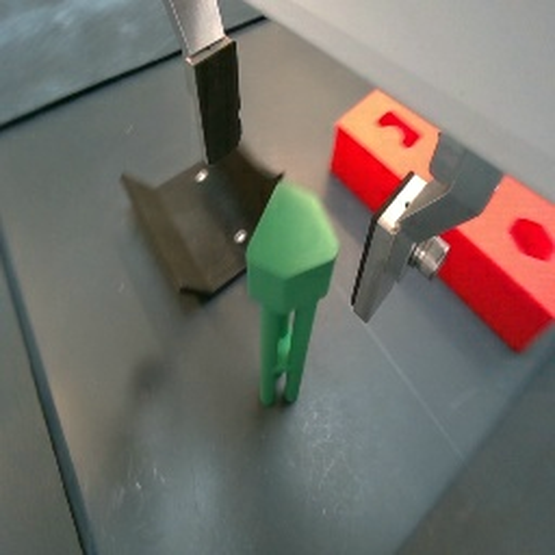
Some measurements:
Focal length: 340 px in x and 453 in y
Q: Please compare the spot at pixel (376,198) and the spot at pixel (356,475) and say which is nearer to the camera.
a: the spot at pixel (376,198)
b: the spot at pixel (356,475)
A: b: the spot at pixel (356,475)
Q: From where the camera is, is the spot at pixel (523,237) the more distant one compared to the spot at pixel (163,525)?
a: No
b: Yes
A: b: Yes
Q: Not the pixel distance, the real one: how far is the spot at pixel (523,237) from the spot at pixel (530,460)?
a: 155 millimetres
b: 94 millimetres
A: a: 155 millimetres
